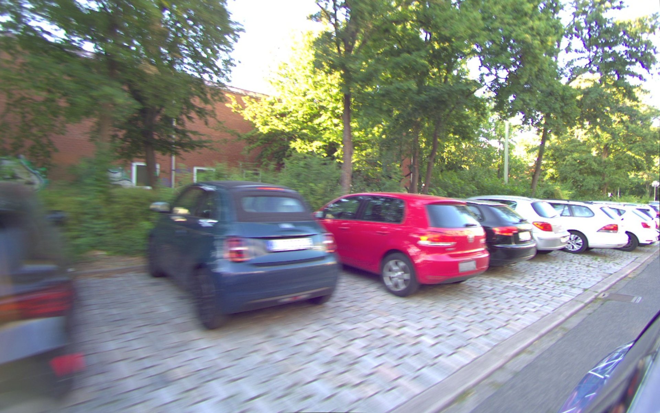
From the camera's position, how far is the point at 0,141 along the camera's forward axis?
1426 centimetres

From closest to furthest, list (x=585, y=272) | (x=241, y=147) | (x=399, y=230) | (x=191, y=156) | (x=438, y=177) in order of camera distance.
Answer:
(x=399, y=230)
(x=585, y=272)
(x=438, y=177)
(x=191, y=156)
(x=241, y=147)

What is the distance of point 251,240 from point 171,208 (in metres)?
2.07

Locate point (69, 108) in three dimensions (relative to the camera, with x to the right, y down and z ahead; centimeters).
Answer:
(-529, -187, 705)

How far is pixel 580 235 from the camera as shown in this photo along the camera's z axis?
9.80m

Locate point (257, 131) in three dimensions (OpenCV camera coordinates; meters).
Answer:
(-4.26, -4.25, 21.37)

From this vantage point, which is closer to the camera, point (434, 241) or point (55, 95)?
point (434, 241)

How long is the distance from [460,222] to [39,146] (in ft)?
57.5

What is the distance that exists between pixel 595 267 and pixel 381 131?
10398 millimetres

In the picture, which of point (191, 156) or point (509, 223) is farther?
point (191, 156)

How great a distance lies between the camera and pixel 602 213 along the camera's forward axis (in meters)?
9.50

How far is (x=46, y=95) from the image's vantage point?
5.80 m

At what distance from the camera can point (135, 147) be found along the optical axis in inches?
548

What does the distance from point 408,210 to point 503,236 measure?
2417mm

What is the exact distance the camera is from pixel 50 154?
1486 cm

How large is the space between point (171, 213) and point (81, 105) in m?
3.51

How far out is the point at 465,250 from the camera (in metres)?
4.96

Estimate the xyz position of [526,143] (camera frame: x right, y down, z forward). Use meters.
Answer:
(37.87, -10.84, 64.48)

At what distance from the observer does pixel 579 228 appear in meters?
9.95

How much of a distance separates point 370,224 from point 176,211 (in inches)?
116

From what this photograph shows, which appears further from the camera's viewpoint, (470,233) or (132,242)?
(132,242)

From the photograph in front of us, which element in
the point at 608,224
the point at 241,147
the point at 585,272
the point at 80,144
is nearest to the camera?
the point at 585,272

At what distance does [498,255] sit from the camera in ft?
20.8
